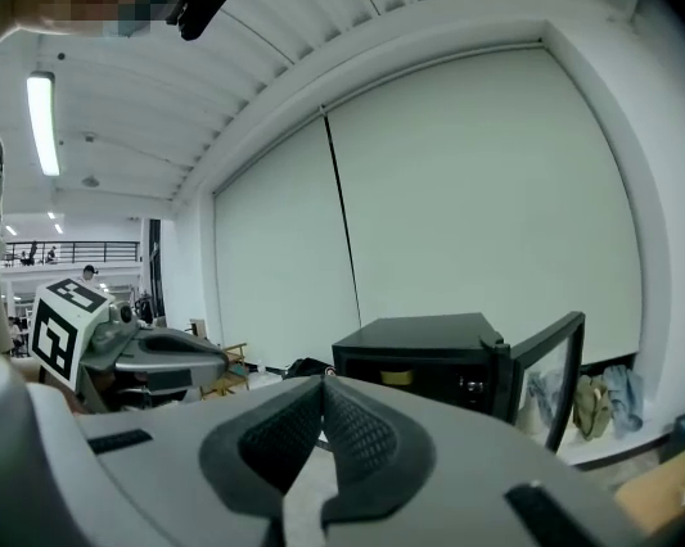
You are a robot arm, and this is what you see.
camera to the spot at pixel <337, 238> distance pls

About 133.5 cm from the camera.

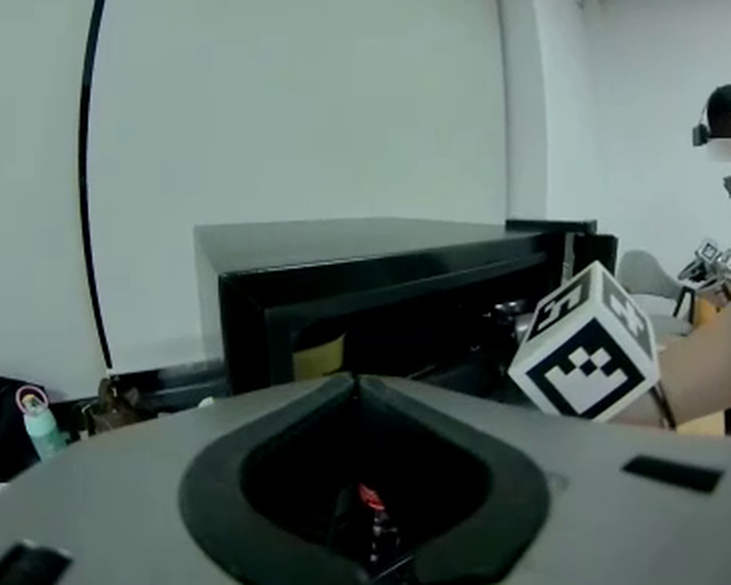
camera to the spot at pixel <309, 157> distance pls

About 84.8 cm from the camera.

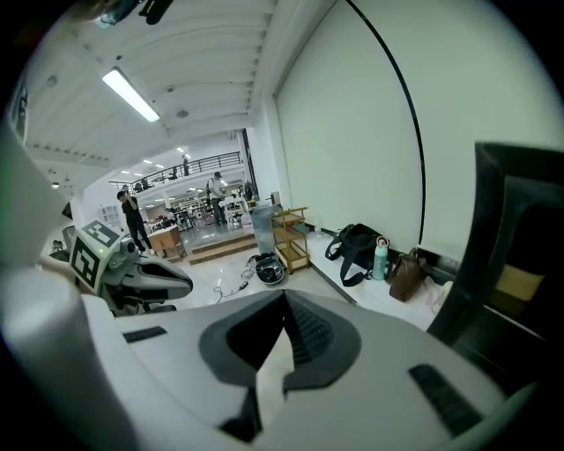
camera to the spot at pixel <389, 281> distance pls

About 67.7 cm from the camera.

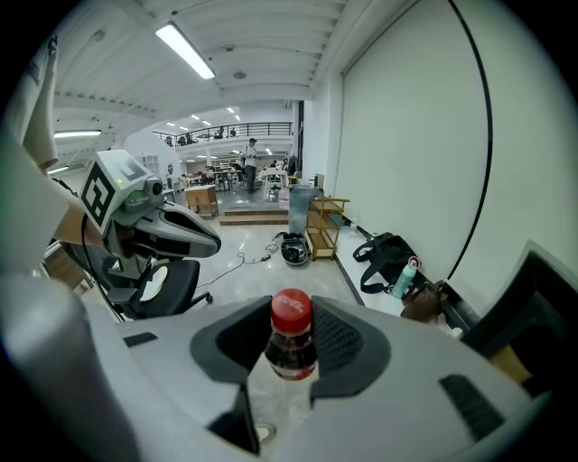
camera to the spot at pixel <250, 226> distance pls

About 265.0 cm from the camera.

